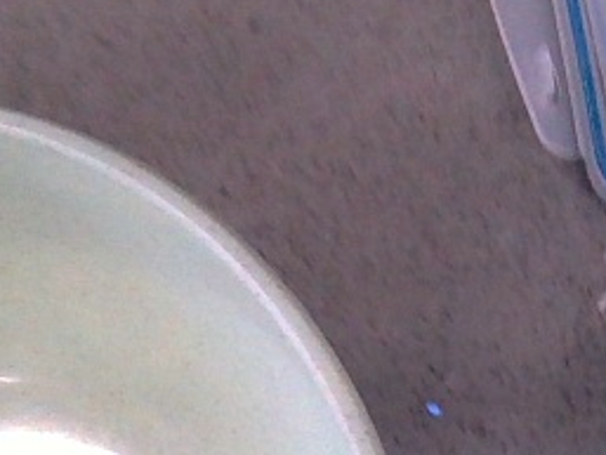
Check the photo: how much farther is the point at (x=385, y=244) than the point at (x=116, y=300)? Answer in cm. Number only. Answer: 14.9
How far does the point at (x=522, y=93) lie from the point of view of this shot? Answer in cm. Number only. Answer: 30.4
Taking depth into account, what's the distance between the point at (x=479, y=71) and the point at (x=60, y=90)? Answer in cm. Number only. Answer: 13.7
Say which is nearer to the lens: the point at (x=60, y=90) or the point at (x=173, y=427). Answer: point at (x=173, y=427)
